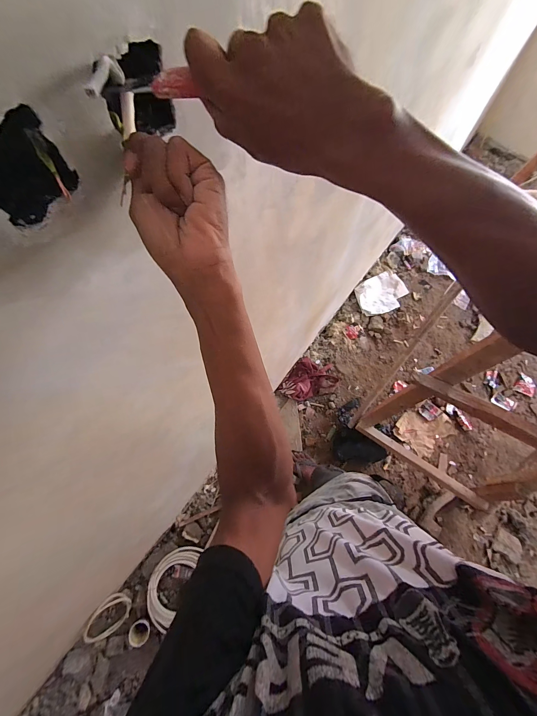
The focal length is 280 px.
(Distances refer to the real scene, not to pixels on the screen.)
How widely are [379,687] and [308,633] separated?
0.164 ft

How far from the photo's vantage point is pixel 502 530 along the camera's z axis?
1.221 metres

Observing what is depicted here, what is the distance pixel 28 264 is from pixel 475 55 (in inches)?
49.51

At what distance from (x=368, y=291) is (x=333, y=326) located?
28.9cm

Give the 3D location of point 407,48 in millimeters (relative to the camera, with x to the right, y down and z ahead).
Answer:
(236, -525, 474)

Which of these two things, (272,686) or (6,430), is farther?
(6,430)

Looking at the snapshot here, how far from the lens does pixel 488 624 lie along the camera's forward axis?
181mm

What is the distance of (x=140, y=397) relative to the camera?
1.561 feet

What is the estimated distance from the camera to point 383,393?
143.9 centimetres

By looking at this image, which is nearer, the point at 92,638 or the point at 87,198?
the point at 87,198

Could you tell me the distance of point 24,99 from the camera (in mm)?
172

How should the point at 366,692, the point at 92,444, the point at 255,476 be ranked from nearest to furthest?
the point at 366,692
the point at 255,476
the point at 92,444

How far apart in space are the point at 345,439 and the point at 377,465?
18.9cm

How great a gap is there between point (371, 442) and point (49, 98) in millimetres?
1416

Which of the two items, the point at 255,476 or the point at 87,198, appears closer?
the point at 87,198

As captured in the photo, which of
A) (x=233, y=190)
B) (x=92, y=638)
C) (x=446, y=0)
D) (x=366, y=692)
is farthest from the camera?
(x=92, y=638)

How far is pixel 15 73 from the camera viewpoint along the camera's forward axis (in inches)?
6.42

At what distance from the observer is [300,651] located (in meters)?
0.183

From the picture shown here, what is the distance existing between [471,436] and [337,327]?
0.832 m

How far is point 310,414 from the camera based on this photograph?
55.62 inches

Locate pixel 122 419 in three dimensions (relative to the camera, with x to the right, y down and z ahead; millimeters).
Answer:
(-242, 103, 464)

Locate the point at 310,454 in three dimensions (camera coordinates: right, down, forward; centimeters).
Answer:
(21.0, 47.6, 137.9)

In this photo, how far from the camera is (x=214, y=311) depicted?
9.26 inches
